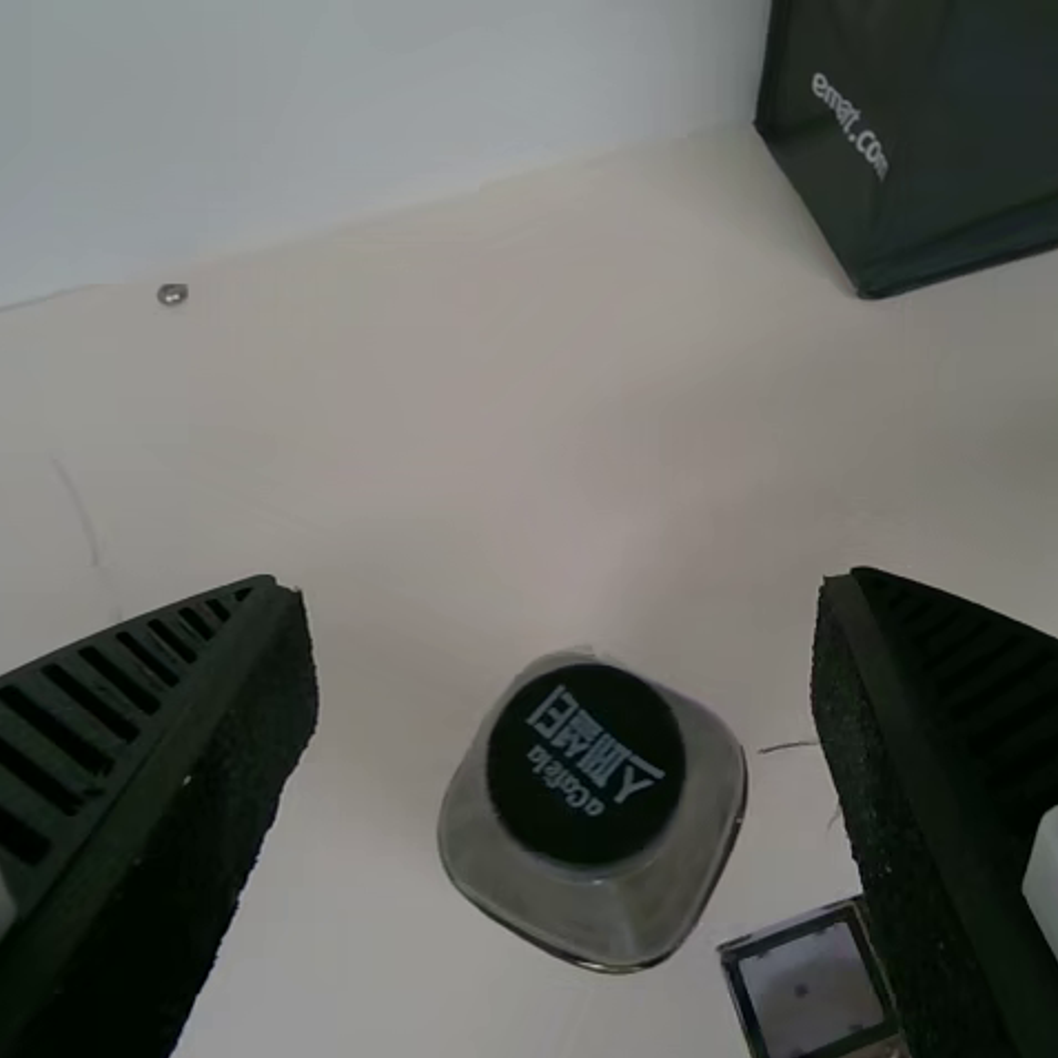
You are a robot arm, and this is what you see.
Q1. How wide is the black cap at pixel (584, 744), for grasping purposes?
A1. 3.7 cm

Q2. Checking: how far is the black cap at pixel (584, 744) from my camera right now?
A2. 16.2 cm

